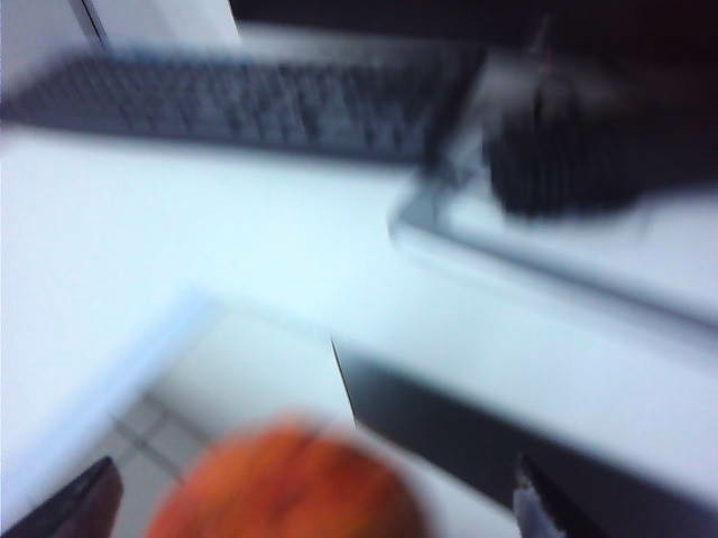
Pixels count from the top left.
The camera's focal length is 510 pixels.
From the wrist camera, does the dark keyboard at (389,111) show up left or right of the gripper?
right

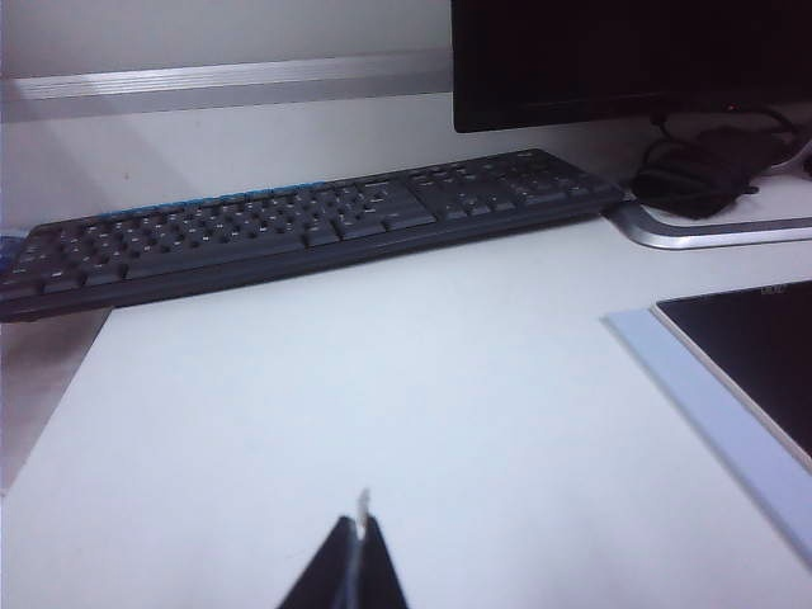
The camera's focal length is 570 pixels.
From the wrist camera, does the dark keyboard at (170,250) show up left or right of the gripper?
left

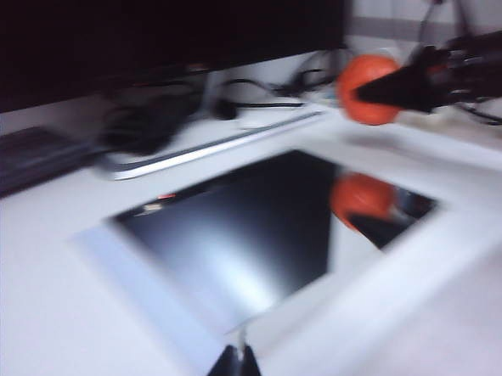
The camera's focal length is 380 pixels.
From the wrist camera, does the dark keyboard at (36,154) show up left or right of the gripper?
left

